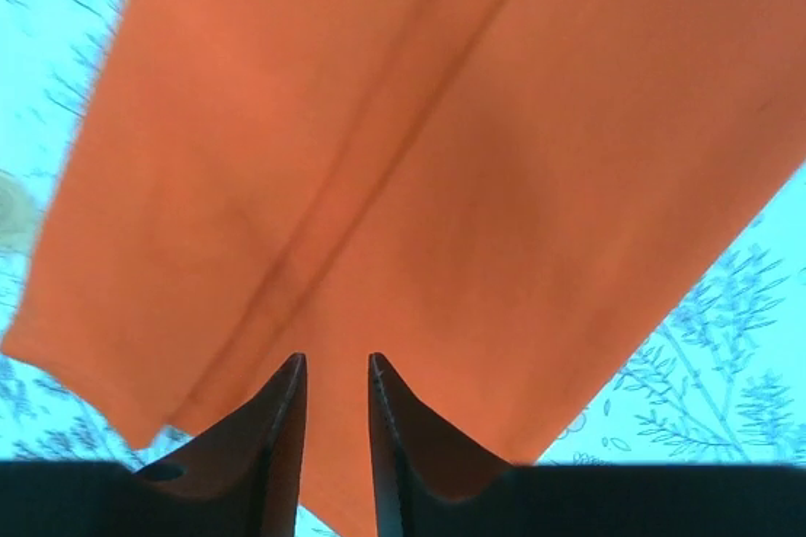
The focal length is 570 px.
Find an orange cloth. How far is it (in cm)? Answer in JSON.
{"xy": [459, 154], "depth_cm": 20.2}
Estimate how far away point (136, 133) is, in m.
0.222
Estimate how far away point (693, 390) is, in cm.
21.9
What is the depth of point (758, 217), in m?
0.195
